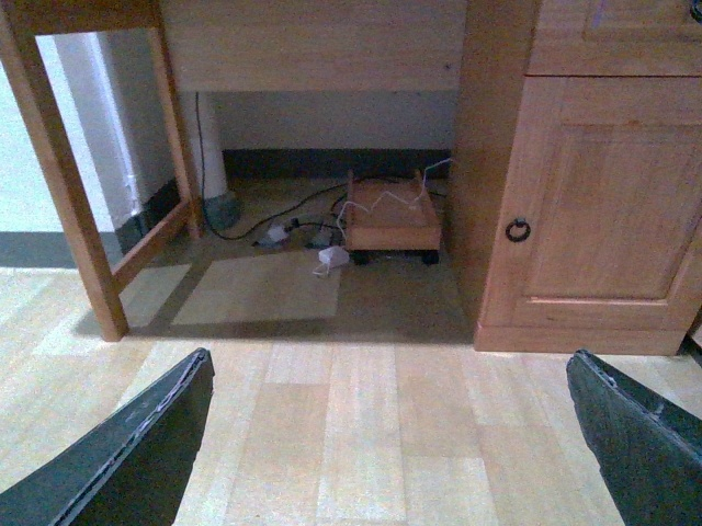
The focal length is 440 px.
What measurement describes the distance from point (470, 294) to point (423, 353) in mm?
167

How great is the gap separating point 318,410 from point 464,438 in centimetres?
25.7

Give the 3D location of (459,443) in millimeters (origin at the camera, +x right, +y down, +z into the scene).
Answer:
(178, 290, 719)

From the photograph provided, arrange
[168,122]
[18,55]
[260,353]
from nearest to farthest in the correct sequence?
1. [18,55]
2. [260,353]
3. [168,122]

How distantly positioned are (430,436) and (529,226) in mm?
402

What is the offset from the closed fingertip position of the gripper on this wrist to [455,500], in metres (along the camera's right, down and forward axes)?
(0.145, 0.318, 0.535)

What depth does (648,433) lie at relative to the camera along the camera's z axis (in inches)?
2.99

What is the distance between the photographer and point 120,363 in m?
0.890

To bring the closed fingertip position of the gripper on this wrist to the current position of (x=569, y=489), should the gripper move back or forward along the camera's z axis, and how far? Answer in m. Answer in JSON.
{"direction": "forward", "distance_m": 0.544}

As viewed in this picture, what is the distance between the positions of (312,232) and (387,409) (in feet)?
2.435

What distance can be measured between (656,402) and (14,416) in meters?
0.980

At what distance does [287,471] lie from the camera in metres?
0.678

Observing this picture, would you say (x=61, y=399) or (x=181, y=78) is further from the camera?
(x=181, y=78)

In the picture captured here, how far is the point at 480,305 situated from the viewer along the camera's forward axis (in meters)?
0.860

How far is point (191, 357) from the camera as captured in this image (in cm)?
9.4

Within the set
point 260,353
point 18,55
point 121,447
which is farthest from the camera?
point 260,353

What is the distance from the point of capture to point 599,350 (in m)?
0.889

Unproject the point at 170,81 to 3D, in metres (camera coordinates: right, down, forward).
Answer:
(-0.471, -0.487, 1.129)

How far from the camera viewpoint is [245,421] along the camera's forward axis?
76.3 centimetres

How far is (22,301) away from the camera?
3.523 ft

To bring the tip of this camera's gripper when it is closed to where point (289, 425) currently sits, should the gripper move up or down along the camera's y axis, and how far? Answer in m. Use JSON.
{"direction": "down", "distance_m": 0.251}

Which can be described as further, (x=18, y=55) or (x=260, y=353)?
(x=260, y=353)

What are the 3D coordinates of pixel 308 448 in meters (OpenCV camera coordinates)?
(-0.070, 0.296, 0.714)

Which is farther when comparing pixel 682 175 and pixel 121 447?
pixel 682 175

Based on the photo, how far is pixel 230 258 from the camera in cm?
127.1

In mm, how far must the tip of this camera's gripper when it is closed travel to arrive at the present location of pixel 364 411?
721

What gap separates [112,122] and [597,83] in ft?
3.489
